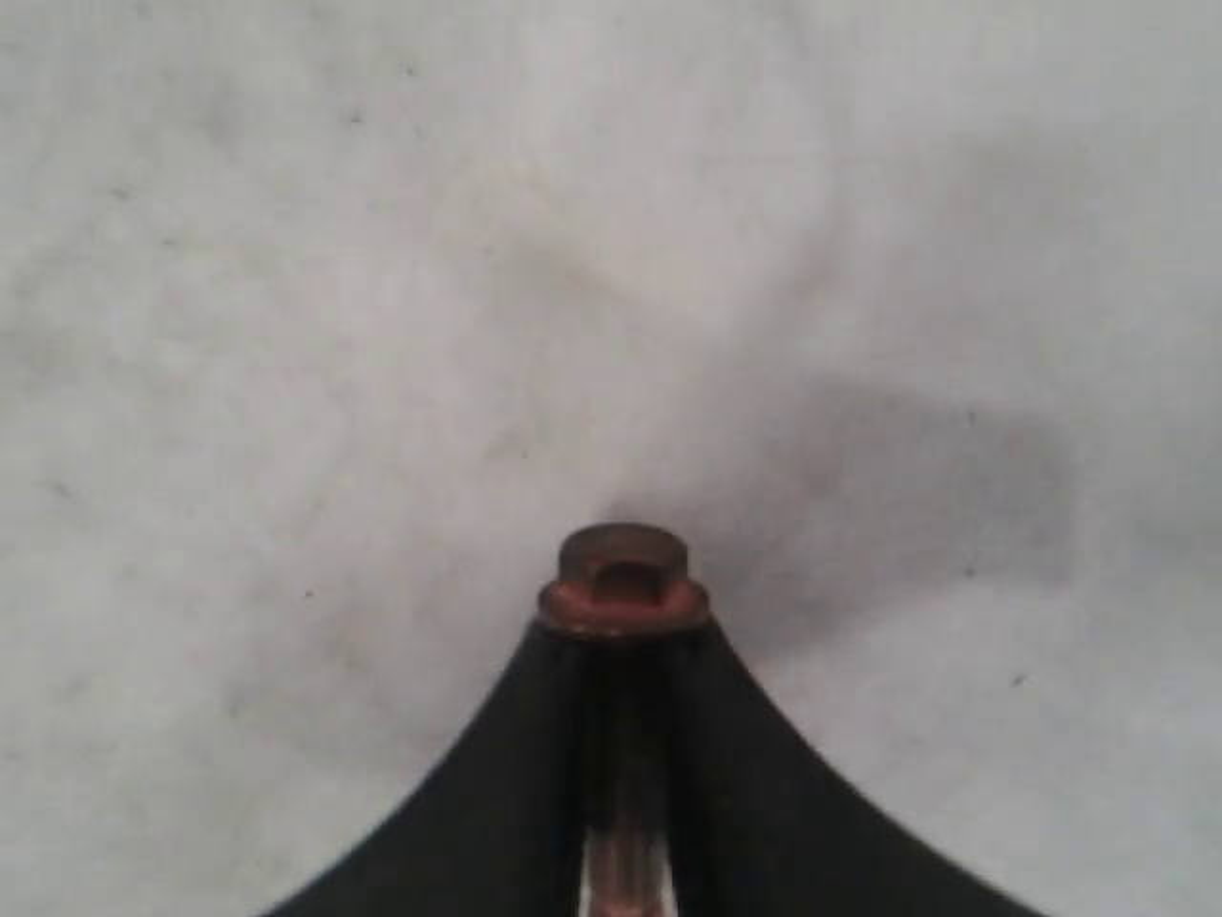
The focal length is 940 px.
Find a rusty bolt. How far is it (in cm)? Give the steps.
Location: (621, 583)
Endpoints: (554, 580), (692, 580)
Apparent span = 692 - 554 = 138 px
True span ~ 1.7 cm
Distance = focal length * true span / apparent span = 940 * 1.7 / 138 = 11.6 cm
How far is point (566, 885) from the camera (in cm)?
8.2
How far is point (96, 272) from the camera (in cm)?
11.1
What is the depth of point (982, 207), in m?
0.12
